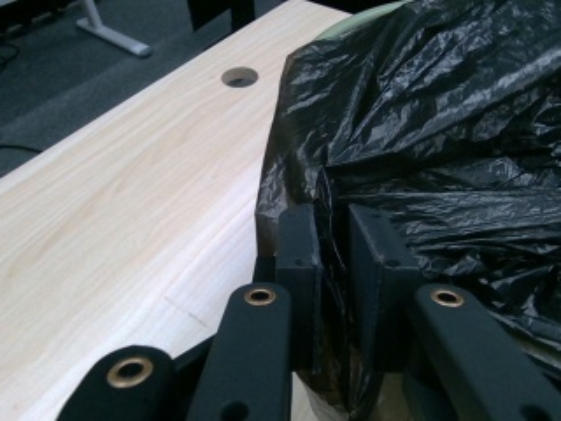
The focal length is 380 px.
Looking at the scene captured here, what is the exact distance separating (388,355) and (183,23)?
7.130 feet

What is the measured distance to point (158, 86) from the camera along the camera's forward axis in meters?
0.498

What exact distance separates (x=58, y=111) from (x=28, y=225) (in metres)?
1.378

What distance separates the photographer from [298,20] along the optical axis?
1.986 ft

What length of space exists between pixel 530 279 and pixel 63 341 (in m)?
0.311

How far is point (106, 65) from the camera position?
171.9 centimetres

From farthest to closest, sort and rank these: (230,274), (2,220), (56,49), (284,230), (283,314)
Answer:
(56,49)
(2,220)
(230,274)
(284,230)
(283,314)

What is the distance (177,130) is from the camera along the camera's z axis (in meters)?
0.443

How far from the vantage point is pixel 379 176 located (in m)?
0.142

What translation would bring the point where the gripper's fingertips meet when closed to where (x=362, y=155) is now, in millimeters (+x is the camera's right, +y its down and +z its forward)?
(15, -26, 25)

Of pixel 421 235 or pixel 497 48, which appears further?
pixel 497 48

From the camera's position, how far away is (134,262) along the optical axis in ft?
1.102

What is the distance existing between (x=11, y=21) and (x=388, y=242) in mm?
2434

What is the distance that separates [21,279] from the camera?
1.076 ft

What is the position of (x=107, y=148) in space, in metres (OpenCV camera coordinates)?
(-0.191, -0.069, 0.426)

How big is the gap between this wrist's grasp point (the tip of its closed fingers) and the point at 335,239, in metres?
0.003

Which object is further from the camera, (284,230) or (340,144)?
(340,144)

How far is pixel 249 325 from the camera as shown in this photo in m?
0.062

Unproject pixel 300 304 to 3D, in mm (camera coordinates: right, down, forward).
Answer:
(4, 19, 78)

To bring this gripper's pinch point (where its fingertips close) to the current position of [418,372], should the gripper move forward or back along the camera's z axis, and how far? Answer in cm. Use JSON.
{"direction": "back", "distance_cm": 4.1}

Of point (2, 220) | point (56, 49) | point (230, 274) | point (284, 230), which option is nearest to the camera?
point (284, 230)

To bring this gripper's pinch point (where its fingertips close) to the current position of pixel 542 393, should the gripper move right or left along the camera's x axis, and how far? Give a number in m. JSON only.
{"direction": "right", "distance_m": 0.019}

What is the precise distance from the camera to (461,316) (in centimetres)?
6.4

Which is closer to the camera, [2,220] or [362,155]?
[362,155]

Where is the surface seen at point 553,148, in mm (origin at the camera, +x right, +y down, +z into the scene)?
(111, -25, 150)

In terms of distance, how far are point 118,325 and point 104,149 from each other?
0.692ft
